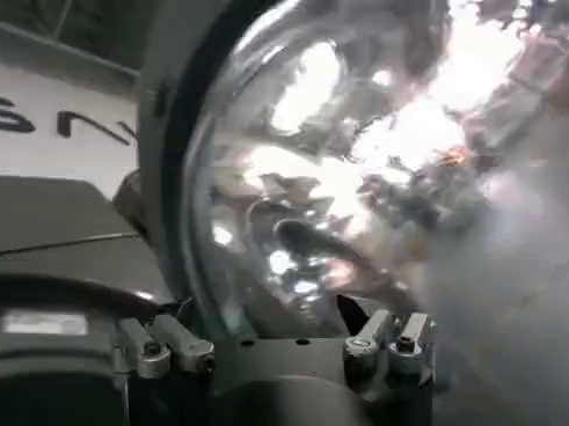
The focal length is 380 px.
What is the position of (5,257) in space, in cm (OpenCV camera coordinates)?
(-29.8, 4.7, 38.0)

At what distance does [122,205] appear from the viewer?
0.693m

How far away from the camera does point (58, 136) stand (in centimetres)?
212.4

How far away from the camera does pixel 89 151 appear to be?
2221 millimetres

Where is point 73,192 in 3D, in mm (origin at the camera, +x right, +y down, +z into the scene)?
(-320, -31, 554)

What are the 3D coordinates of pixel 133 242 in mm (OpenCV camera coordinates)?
(-227, 44, 557)

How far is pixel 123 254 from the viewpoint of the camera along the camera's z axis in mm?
519

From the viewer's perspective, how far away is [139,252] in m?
0.546

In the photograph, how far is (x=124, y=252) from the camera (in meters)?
0.522

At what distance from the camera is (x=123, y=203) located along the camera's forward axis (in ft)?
2.284

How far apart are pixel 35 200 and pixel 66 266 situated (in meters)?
0.121

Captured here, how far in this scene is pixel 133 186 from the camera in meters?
0.708

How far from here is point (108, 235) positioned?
20.85 inches
